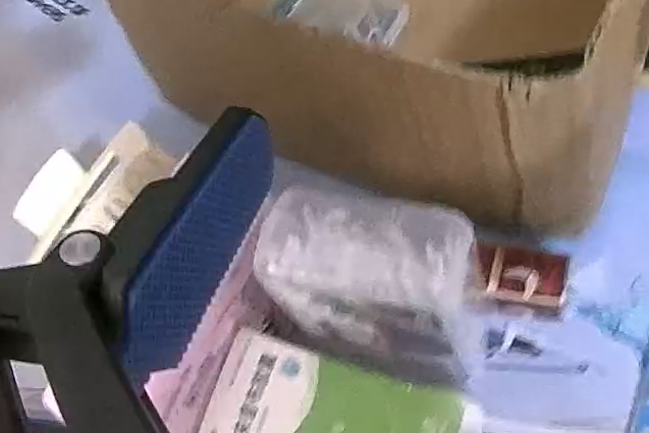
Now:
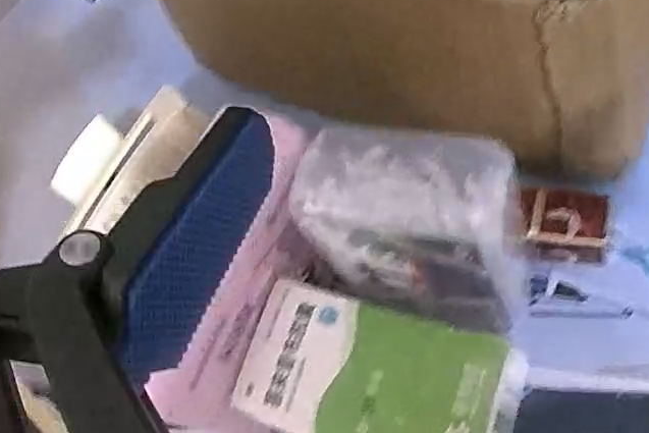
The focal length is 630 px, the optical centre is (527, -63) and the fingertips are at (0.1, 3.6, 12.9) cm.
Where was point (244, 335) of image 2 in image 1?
[207, 383]
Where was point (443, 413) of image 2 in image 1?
out of view
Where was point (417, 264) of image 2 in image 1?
[378, 325]
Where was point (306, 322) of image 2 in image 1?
[268, 372]
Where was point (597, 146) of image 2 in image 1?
[557, 205]
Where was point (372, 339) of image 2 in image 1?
[333, 391]
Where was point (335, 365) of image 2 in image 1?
[297, 415]
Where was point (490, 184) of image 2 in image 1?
[450, 252]
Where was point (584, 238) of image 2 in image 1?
[541, 297]
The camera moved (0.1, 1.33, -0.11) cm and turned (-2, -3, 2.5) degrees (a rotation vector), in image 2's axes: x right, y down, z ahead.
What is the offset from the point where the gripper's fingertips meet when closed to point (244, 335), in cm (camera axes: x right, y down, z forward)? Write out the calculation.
In image 1: (207, 383)
Lens distortion: too large to triangulate
Depth by eye ≈ 14.2 cm
Right of the camera ≈ -8.2 cm
Down from the camera ≈ 11.5 cm
From the fingertips = (right, down, depth) - fingertips = (-8.2, 11.5, 14.2) - (0.1, 3.6, 12.9) = (-8.3, 7.9, 1.3) cm
Between the fingers? no
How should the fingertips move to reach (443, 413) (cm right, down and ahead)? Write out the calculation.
In image 1: out of view, so can't triangulate
Depth by eye ≈ 12.8 cm
Right of the camera ≈ -2.2 cm
Down from the camera ≈ 12.3 cm
From the fingertips = (right, down, depth) - fingertips = (-2.2, 12.3, 12.8) - (0.1, 3.6, 12.9) = (-2.3, 8.7, -0.1) cm
Between the fingers? no
